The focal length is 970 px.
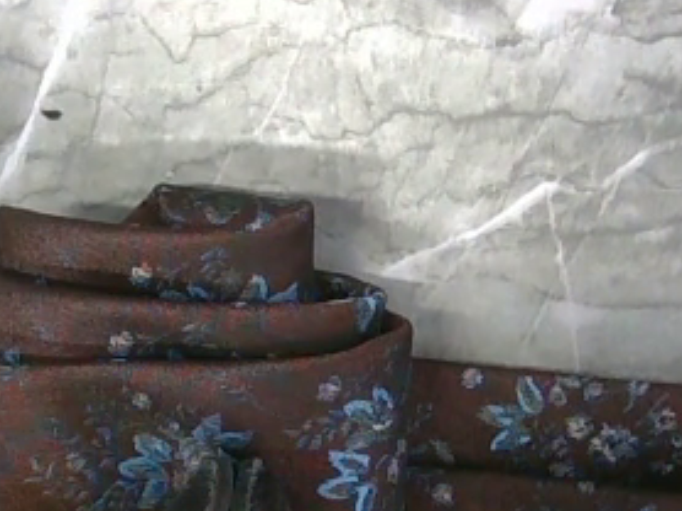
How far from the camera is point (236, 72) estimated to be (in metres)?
0.16

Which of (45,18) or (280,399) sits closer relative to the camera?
(280,399)

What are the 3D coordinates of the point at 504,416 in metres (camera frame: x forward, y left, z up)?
(0.165, -0.028, -0.028)

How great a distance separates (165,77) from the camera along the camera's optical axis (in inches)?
6.54

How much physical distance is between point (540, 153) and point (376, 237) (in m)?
0.03

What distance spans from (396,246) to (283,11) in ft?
0.14

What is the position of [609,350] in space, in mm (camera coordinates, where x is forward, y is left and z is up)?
(165, -45, -16)

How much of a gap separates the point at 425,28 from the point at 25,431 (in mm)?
88

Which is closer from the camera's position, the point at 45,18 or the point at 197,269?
the point at 197,269

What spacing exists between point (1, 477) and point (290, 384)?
0.05 m

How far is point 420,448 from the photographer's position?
168 millimetres

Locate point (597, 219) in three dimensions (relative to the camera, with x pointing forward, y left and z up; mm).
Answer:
(161, -41, 5)

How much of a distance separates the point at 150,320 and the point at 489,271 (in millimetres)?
59

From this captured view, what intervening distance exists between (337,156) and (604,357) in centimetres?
5.6

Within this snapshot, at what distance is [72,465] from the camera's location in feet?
0.46

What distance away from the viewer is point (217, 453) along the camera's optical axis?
14.1 centimetres

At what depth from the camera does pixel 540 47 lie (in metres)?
0.16

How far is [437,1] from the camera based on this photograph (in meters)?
0.16

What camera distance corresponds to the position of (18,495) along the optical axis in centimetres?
13.9

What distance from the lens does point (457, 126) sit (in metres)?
0.16
